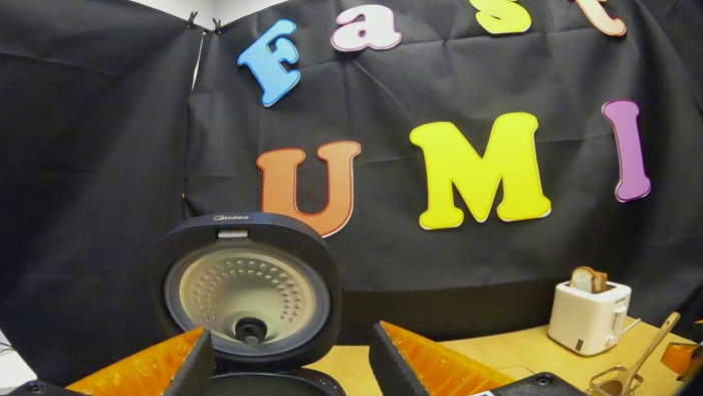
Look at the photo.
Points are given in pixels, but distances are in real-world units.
The distance from point <484, 314> to point <35, 271> is 1161 mm.
The camera depth at point <412, 100> is 763 mm.
In this image, the depth of point <284, 252> is roughly 292 mm.
Measured point to point, point <433, 167> and point <412, 100> are 201 mm apart.
The distance separating point <539, 164> and point <284, 252> is roughly 641 mm.
Relative to the camera, point <433, 167> sits at a depth of 734 mm.
Of point <484, 314> and point <300, 125>, the camera is farther from point <300, 125>.
The camera is separated from point <35, 271> by 496 mm.
